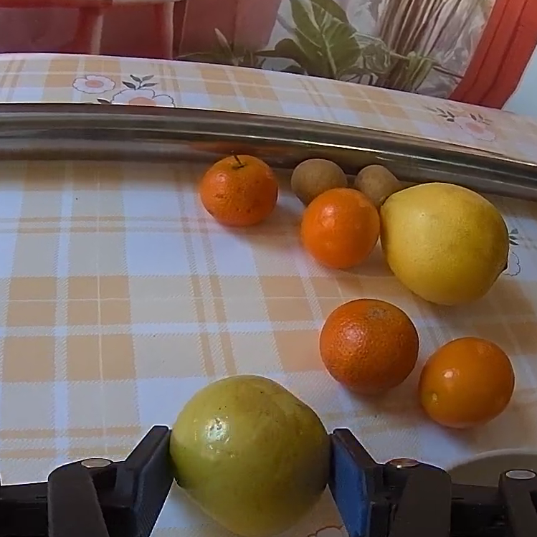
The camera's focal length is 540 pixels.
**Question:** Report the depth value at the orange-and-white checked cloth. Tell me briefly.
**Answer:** Estimated at 196 millimeters.

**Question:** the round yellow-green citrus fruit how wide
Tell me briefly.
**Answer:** 42 millimeters

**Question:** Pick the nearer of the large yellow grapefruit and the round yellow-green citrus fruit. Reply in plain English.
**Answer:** The round yellow-green citrus fruit, by the look of it.

